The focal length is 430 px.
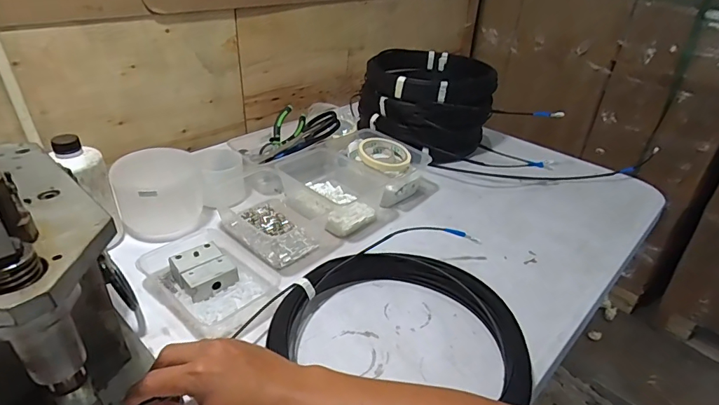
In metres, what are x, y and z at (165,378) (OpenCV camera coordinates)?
(-0.156, 0.141, 0.345)

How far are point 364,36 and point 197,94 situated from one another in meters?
0.54

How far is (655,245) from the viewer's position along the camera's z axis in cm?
137.9

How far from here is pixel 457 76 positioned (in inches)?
39.10

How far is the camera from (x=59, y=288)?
266 millimetres

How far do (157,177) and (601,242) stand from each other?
0.69m

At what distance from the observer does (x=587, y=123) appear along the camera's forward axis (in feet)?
4.65

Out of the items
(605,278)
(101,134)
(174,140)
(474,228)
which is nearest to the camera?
(605,278)

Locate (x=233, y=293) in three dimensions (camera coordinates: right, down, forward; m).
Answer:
(-0.164, 0.119, 0.563)

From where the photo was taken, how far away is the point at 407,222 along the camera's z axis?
71.4 centimetres

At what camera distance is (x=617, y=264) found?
25.07 inches

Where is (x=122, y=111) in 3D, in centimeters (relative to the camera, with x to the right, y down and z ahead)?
(-48.3, -18.6, 87.8)

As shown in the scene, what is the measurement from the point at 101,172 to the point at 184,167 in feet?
0.40

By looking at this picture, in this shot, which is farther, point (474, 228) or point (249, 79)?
point (249, 79)

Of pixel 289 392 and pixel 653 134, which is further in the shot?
pixel 653 134

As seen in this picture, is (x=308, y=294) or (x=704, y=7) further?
(x=704, y=7)

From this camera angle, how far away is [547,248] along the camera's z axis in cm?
66.3

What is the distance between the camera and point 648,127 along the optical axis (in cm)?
131.3

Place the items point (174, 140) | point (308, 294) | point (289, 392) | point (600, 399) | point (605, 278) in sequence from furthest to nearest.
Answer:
point (600, 399) → point (174, 140) → point (605, 278) → point (308, 294) → point (289, 392)

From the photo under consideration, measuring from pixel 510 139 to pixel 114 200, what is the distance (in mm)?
812

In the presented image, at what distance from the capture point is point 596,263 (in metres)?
0.64

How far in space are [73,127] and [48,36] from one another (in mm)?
167

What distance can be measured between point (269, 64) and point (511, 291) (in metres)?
0.80
